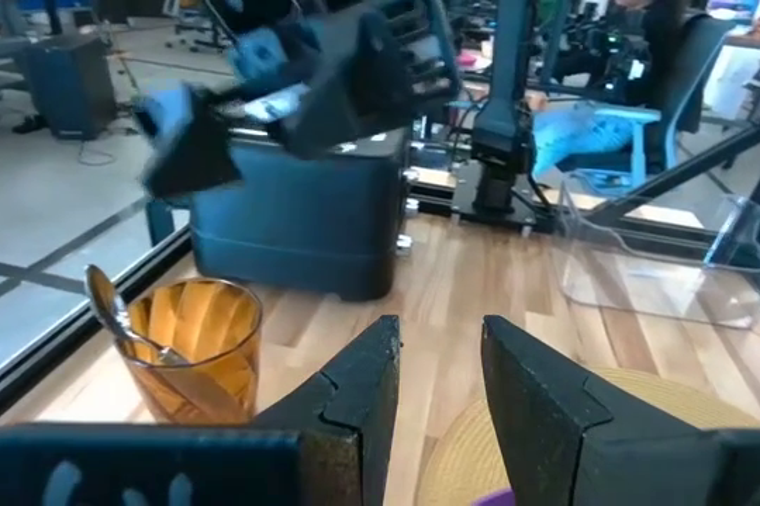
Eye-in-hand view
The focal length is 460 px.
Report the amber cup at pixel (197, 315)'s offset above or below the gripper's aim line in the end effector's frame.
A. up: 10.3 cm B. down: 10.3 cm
B.

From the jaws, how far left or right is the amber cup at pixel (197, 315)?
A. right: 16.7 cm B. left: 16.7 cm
B.

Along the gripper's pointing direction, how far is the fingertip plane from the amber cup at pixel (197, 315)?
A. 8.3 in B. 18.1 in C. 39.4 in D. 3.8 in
A.

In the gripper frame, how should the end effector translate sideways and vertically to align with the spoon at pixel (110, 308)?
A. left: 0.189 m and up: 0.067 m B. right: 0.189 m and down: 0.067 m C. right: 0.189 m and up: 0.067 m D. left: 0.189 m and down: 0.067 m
D.

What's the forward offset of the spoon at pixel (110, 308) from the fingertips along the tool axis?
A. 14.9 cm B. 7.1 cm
A.

